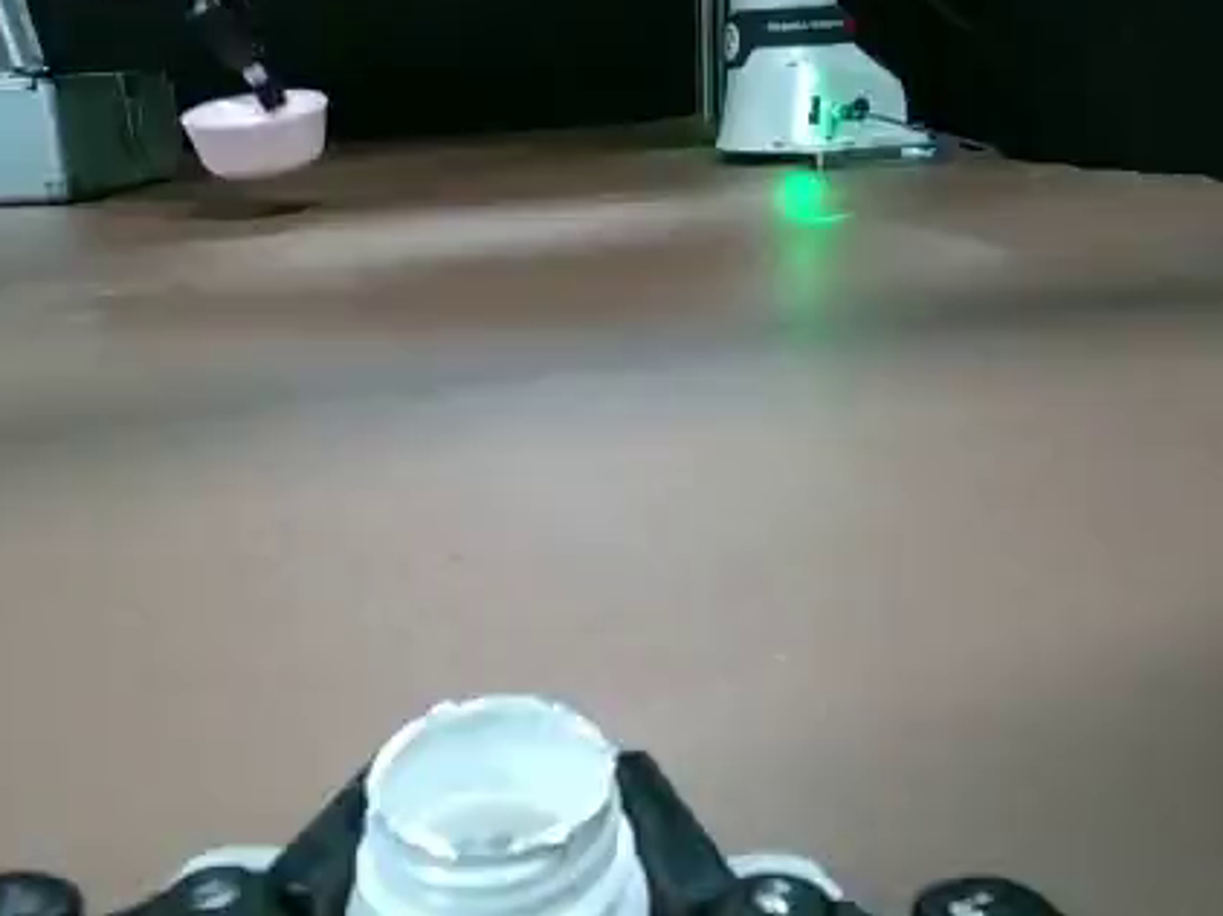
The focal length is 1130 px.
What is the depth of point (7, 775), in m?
0.21
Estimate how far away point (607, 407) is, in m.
0.41
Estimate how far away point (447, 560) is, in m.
0.30
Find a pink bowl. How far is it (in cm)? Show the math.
Pixel: (244, 140)
Opposite edges: (192, 142), (324, 130)
Size in pixels = √((324 − 192)² + (142 − 130)²) = 133 px
True size ≈ 10.4 cm
Depth = focal length × true size / size in pixels = 1130 × 10.4 / 133 = 88.4 cm
